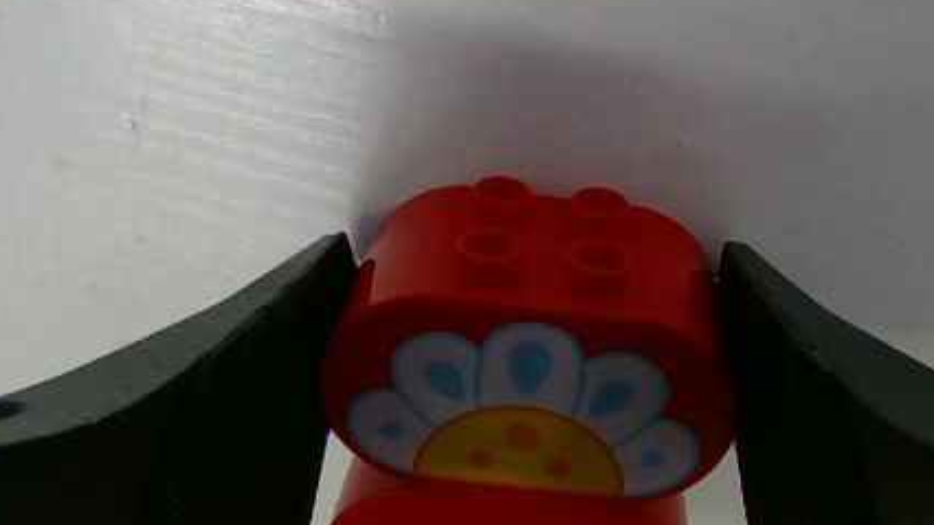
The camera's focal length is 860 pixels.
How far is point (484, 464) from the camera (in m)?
0.132
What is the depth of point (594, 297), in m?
0.119
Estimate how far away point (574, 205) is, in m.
0.136
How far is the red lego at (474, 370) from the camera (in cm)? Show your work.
Real size ≈ 5.8 cm
Endpoints: (327, 354), (731, 399)
Size in the image = sqrt((731 - 327)^2 + (399 - 354)^2) = 406 px
Distance = focal length * real size / size in the image = 860 * 5.8 / 406 = 12.3 cm
